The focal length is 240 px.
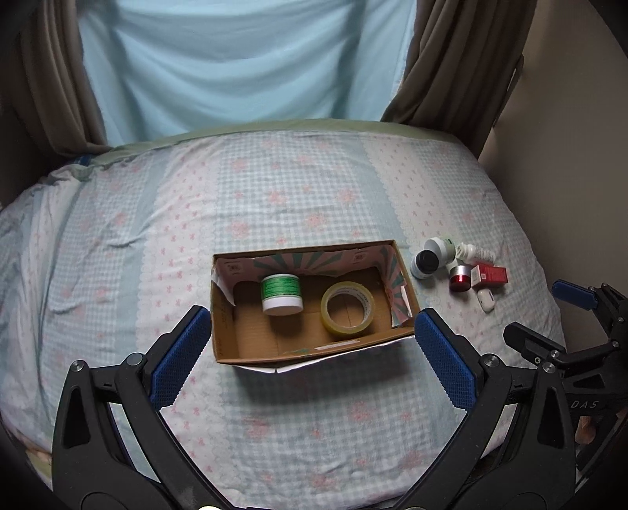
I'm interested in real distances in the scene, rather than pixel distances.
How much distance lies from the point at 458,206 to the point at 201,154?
0.759m

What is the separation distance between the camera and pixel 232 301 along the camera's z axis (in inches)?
15.70

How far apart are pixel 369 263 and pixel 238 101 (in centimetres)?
81.9

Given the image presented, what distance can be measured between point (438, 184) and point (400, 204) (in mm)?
176

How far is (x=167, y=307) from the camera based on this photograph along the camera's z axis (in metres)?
0.397

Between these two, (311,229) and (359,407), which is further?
(311,229)

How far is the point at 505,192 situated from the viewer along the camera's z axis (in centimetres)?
79.4

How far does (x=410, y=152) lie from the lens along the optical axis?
70.4 centimetres

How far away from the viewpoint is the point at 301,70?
76.6 centimetres

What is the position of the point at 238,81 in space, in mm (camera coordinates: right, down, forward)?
(-297, -612, 753)

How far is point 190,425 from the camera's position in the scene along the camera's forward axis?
287 mm

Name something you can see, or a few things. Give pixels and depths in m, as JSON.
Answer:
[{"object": "checked floral sheet", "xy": [294, 195], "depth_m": 0.568}, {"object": "green-labelled white jar", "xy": [282, 294], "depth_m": 0.377}, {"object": "open cardboard box", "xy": [222, 325], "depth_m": 0.338}]

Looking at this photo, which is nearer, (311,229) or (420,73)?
(311,229)

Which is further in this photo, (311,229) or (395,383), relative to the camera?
(311,229)

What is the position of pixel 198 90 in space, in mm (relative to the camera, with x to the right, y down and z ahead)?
(-457, -590, 736)

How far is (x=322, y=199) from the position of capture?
0.569m

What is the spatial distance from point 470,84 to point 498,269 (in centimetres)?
74.0

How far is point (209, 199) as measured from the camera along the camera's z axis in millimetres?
542
